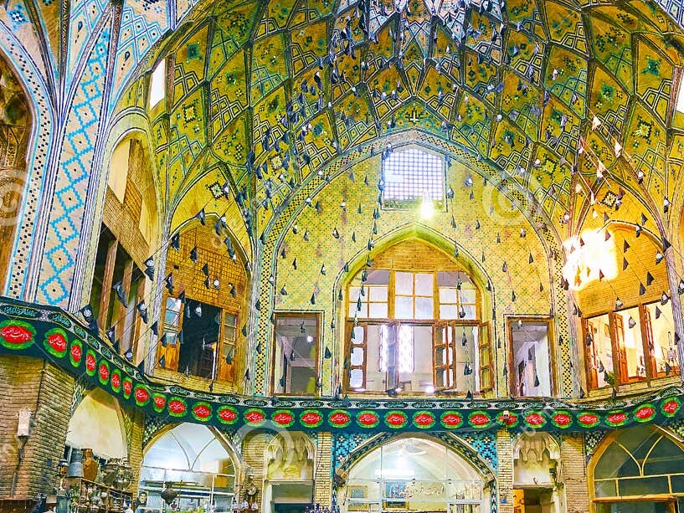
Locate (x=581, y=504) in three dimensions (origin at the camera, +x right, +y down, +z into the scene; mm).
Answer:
(6257, 6455, 16026)

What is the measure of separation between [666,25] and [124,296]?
13494mm

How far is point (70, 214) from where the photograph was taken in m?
12.0

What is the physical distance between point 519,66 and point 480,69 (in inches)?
49.2

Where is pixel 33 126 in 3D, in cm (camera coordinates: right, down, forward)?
(-531, -216, 1221)

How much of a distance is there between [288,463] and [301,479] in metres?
0.56

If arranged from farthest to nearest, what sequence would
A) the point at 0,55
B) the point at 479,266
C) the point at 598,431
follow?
1. the point at 479,266
2. the point at 598,431
3. the point at 0,55

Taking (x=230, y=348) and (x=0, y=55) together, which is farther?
(x=230, y=348)

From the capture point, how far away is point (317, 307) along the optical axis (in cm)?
1889

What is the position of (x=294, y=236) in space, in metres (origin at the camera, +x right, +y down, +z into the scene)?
(-1.36, -0.51, 19.83)

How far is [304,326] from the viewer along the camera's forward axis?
61.6ft

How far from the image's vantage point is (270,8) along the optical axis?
17344mm

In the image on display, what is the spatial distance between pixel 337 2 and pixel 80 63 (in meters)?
7.86

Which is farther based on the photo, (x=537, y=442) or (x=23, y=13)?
(x=537, y=442)

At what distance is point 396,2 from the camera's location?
62.6ft

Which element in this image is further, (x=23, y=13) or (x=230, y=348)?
(x=230, y=348)

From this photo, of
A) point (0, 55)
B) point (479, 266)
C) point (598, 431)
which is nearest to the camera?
point (0, 55)

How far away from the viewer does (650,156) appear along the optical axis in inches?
665

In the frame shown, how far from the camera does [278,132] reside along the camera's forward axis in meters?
19.5

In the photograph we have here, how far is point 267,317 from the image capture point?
1864 centimetres

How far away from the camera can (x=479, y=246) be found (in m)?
19.8

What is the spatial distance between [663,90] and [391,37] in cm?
766

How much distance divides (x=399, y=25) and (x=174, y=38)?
7189mm
